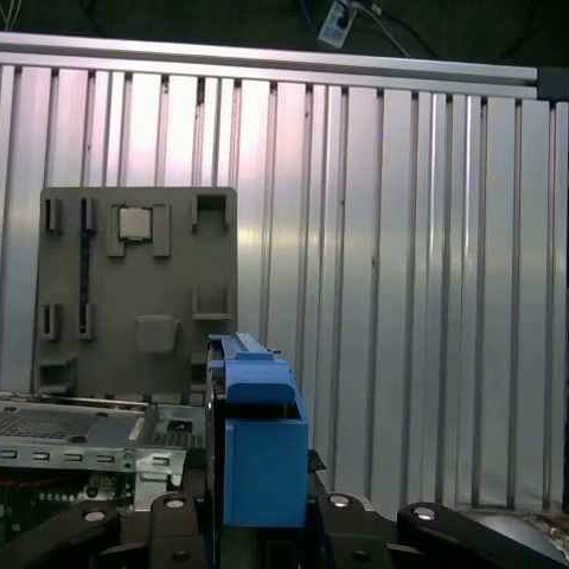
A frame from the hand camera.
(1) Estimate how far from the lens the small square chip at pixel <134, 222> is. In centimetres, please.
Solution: 48.9 cm.
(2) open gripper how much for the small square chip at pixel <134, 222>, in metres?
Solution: 0.033 m.
